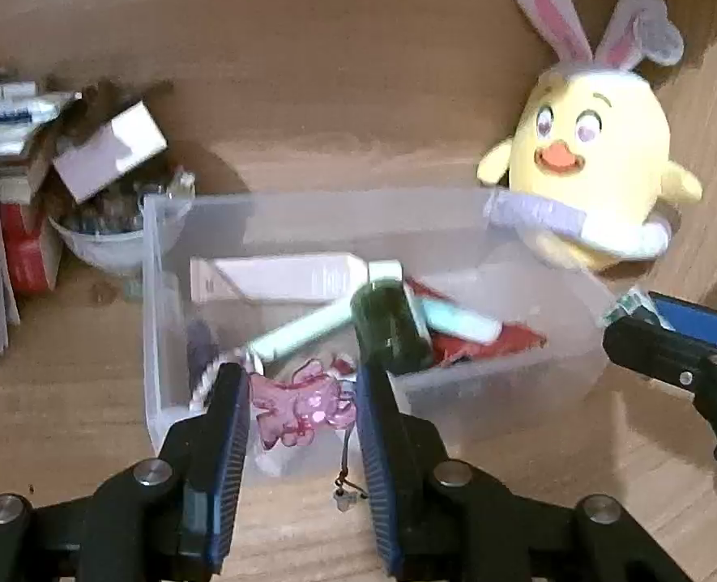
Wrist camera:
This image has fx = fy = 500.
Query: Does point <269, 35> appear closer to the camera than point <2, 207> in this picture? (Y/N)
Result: N
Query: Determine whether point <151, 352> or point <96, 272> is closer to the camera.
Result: Point <151, 352>
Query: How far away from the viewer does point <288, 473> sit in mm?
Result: Around 227mm
